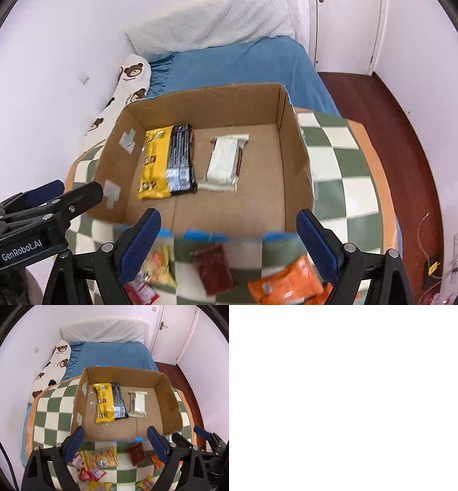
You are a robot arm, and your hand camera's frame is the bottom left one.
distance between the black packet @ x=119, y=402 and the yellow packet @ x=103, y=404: 6.3cm
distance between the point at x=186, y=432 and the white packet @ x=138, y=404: 33.2cm
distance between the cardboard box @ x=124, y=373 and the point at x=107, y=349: 102.9cm
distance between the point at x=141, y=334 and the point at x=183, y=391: 141.2cm
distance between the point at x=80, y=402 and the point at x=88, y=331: 148.6cm
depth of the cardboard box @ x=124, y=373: 37.7cm
